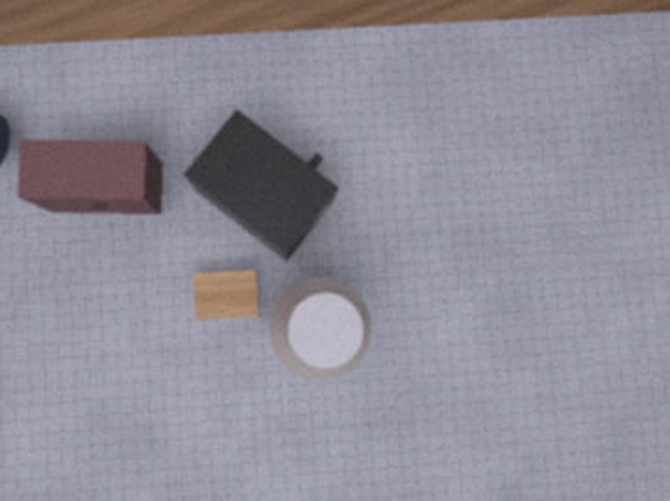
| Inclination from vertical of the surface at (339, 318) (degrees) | 90 |
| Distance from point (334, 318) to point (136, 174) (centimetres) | 14.6 |
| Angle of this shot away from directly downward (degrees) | 7 |
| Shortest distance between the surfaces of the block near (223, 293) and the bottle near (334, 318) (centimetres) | 0.9 |
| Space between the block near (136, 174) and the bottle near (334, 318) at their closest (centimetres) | 8.8 |
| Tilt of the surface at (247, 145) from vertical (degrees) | 90 |
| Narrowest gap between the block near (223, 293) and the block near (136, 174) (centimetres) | 4.2 |
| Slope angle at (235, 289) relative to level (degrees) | 0 |
